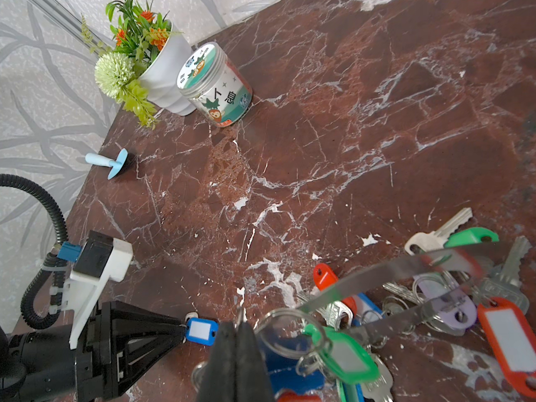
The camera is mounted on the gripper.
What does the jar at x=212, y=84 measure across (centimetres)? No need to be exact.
8
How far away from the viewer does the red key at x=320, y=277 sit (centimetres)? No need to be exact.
25
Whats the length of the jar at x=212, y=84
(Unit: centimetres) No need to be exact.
11
